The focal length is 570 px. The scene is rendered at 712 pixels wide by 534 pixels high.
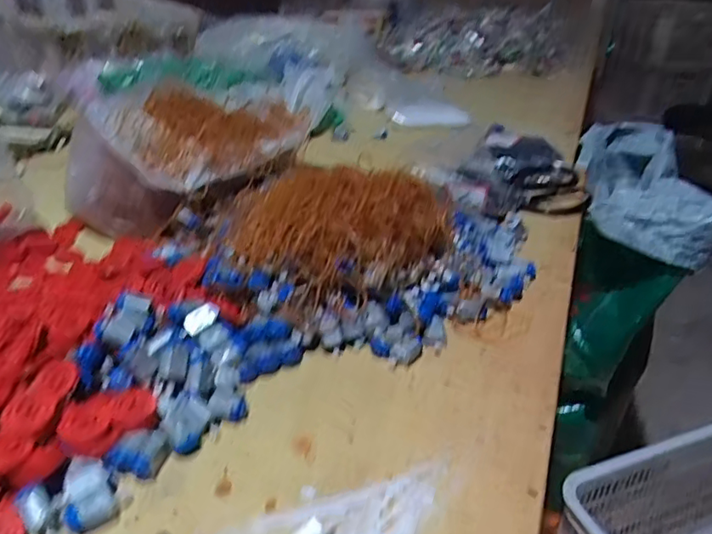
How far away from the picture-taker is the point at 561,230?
2.211 feet

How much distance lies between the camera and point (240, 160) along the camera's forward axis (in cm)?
62.6

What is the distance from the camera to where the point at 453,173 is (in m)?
0.671

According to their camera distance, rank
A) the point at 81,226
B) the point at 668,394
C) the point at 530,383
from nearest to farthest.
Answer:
the point at 530,383
the point at 81,226
the point at 668,394

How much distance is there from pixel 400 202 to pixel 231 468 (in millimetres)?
258

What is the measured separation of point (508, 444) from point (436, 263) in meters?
0.187

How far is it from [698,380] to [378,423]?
1626mm

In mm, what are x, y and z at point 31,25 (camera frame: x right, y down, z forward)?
(-606, -449, 1069)

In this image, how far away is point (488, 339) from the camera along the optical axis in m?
0.501

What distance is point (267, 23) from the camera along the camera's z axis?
135.2 cm

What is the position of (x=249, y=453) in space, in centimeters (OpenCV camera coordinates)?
(-7.4, 13.0, 39.9)

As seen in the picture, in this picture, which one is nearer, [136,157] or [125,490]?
[125,490]

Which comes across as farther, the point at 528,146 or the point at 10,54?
the point at 10,54

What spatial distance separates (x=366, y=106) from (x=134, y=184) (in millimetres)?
556

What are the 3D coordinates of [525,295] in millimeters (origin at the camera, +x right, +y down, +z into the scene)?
(161, 27, 546)

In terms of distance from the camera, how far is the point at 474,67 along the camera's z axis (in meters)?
1.443

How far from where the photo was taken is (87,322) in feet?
1.444

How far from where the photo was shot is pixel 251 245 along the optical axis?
0.505 meters

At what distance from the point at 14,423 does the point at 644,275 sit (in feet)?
2.282

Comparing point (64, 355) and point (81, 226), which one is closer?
point (64, 355)

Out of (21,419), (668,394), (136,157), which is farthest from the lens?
(668,394)

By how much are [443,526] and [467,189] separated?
412 millimetres

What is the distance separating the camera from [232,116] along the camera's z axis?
0.655 meters
